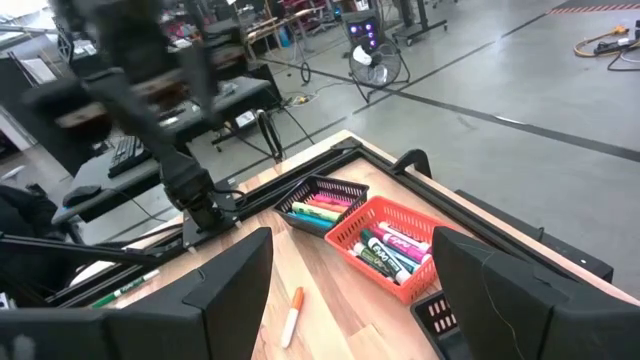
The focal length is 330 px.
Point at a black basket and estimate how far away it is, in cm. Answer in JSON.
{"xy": [343, 190], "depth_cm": 59.7}
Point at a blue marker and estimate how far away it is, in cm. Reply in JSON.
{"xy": [303, 216], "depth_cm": 59.3}
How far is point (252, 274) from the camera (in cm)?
8.4
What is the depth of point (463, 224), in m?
0.467
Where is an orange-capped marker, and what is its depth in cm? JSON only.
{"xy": [290, 325], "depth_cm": 43.1}
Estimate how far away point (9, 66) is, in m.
3.203
